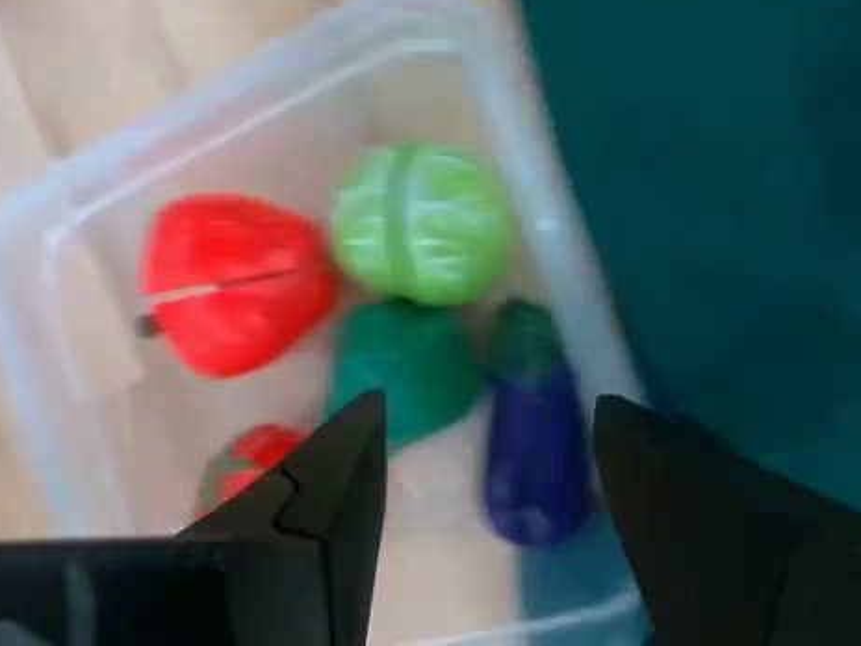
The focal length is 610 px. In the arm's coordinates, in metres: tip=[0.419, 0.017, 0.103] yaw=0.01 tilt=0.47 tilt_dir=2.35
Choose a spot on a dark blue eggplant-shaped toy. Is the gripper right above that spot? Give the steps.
Dark blue eggplant-shaped toy: pixel (535, 450)
Going straight down, the gripper lands at: (544, 377)
Gap right in the picture ≈ -0.002 m
Gap up in the picture ≈ -0.021 m
Picture right, in the arm's axes = (cos(yaw), sin(yaw)) = (cos(0.01), sin(0.01)) = (1.000, 0.010)
Picture up, in the arm's axes = (-sin(yaw), cos(yaw)) = (-0.010, 1.000)
Move = gap right · picture right + gap up · picture up = -0.002 · (1.000, 0.010) + (-0.021) · (-0.010, 1.000) = (-0.002, -0.021) m
Goal = tip + move = (0.419, 0.017) + (-0.002, -0.021) = (0.417, -0.004) m
Length of the move = √((-0.002)² + (-0.021)²) = 0.021 m
Lined up (within 0.02 m)? 0.021 ≥ 0.02, so no
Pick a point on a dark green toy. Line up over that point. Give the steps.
Dark green toy: pixel (403, 357)
Going straight down, the gripper lands at: (544, 377)
Gap right in the picture ≈ -0.038 m
Gap up in the picture ≈ 0.006 m
Picture right, in the arm's axes = (cos(yaw), sin(yaw)) = (cos(0.01), sin(0.01)) = (1.000, 0.010)
Picture up, in the arm's axes = (-sin(yaw), cos(yaw)) = (-0.010, 1.000)
Move = gap right · picture right + gap up · picture up = -0.038 · (1.000, 0.010) + 0.006 · (-0.010, 1.000) = (-0.038, 0.006) m
Goal = tip + move = (0.419, 0.017) + (-0.038, 0.006) = (0.381, 0.023) m
Length of the move = √((-0.038)² + 0.006²) = 0.038 m
Lined up before moving (within 0.02 m)? 0.038 ≥ 0.02, so no
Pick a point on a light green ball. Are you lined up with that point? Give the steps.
Light green ball: pixel (418, 223)
Going straight down, the gripper lands at: (544, 377)
Gap right in the picture ≈ -0.032 m
Gap up in the picture ≈ 0.043 m
Picture right, in the arm's axes = (cos(yaw), sin(yaw)) = (cos(0.01), sin(0.01)) = (1.000, 0.010)
Picture up, in the arm's axes = (-sin(yaw), cos(yaw)) = (-0.010, 1.000)
Move = gap right · picture right + gap up · picture up = -0.032 · (1.000, 0.010) + 0.043 · (-0.010, 1.000) = (-0.032, 0.043) m
Goal = tip + move = (0.419, 0.017) + (-0.032, 0.043) = (0.387, 0.060) m
Length of the move = √((-0.032)² + 0.043²) = 0.054 m
Lined up (within 0.02 m)? 0.054 ≥ 0.02, so no
